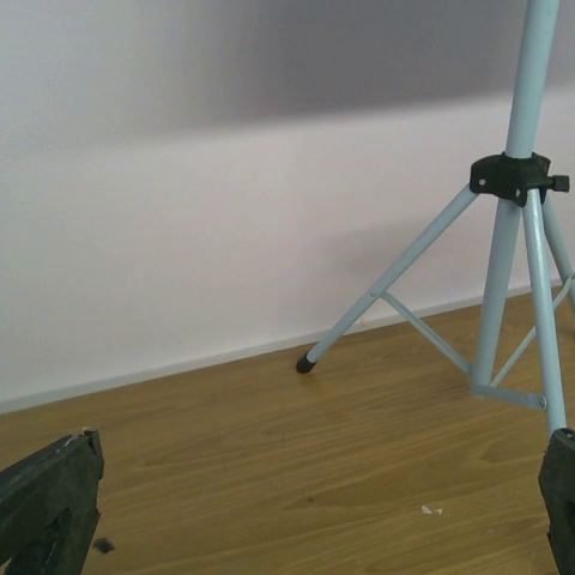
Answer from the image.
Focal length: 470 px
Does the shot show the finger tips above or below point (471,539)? above
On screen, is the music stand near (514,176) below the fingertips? no
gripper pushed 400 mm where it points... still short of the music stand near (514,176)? no
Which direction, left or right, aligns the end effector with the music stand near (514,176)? right
